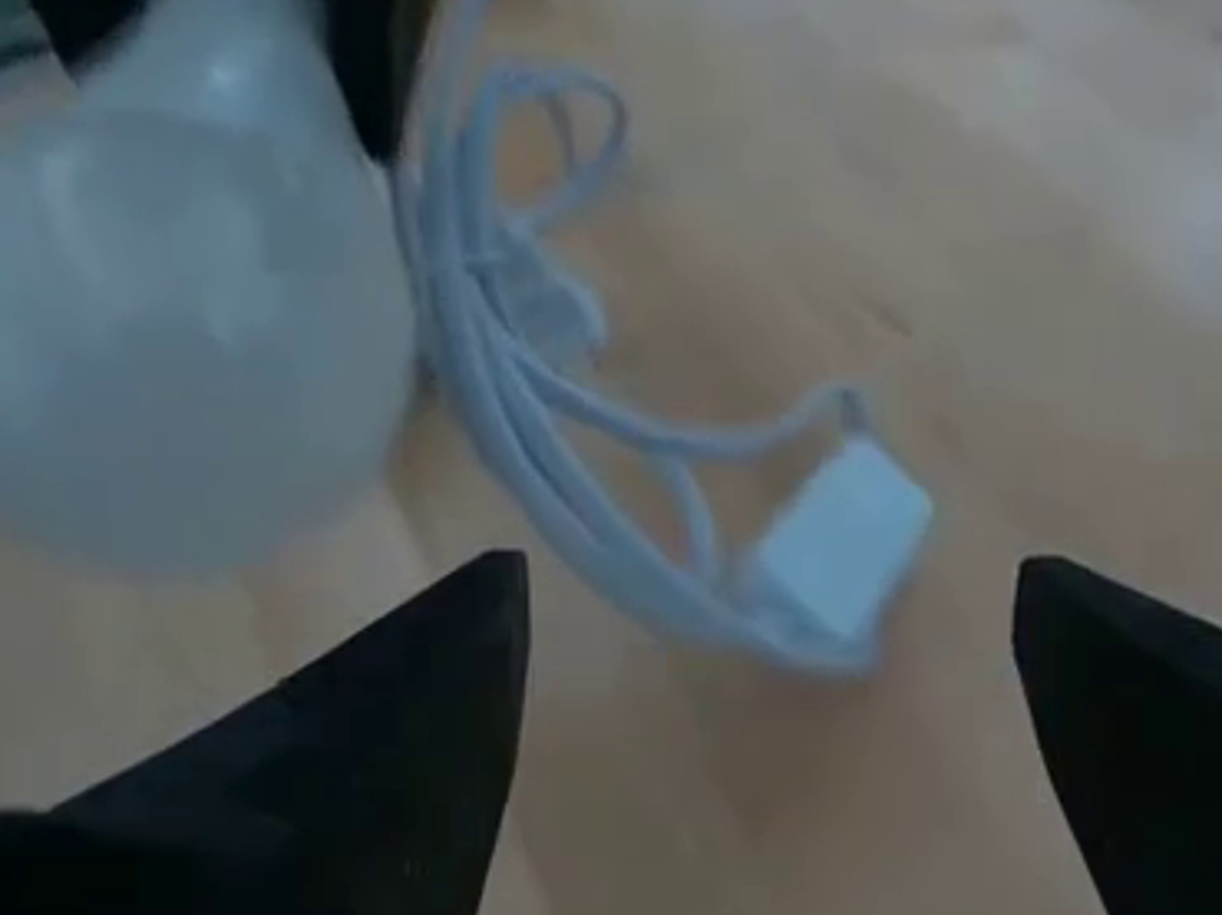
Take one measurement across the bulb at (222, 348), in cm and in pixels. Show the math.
Real size: about 5.3 cm
Edges: (25, 133), (355, 494)
Size in the image = sqrt((355 - 25)^2 + (494 - 133)^2) = 489 px
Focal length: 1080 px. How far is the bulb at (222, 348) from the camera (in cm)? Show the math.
Distance = focal length * real size / size in the image = 1080 * 5.3 / 489 = 11.7 cm
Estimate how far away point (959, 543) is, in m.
0.25
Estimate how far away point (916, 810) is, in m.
0.21
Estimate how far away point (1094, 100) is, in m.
0.35
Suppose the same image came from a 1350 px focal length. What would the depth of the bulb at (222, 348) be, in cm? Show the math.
Distance = focal length * real size / size in the image = 1350 * 5.3 / 489 = 14.6 cm
